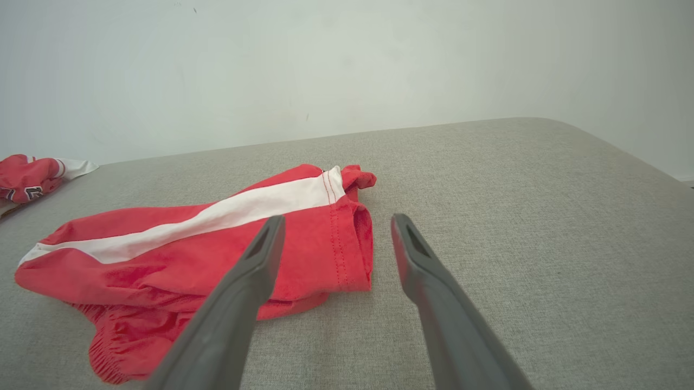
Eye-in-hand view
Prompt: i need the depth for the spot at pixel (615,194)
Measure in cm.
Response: around 25 centimetres

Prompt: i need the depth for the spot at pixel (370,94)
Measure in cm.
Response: around 60 centimetres

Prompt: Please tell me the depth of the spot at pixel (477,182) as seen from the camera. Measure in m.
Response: around 0.29 metres

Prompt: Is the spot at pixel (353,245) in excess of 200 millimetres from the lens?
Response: no

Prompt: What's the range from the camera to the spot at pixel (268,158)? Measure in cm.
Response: around 41 centimetres

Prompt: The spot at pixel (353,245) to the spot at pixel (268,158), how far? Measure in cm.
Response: around 29 centimetres

